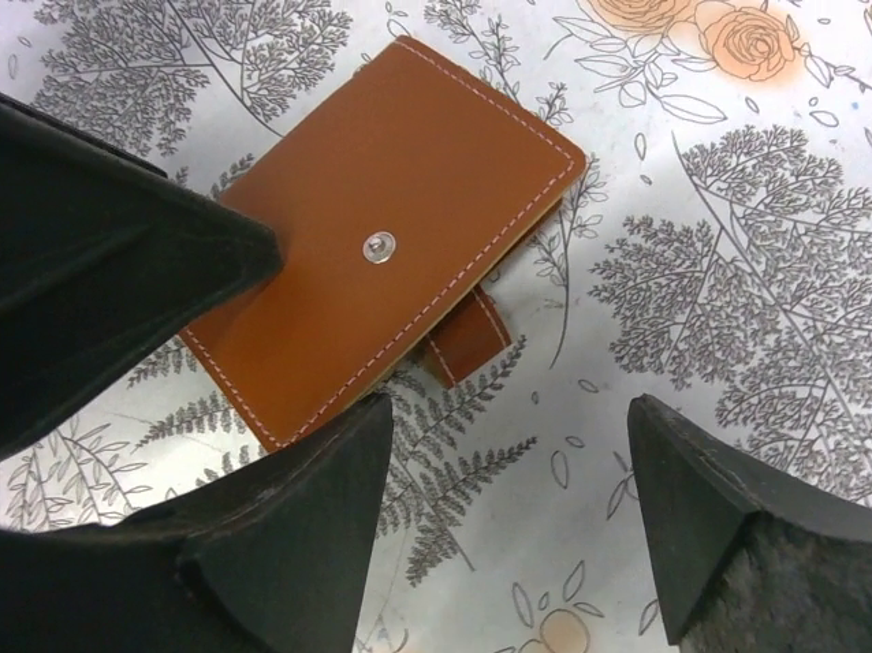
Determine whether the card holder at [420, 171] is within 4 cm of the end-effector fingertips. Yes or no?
No.
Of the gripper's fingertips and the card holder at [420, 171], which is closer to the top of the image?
The card holder at [420, 171].
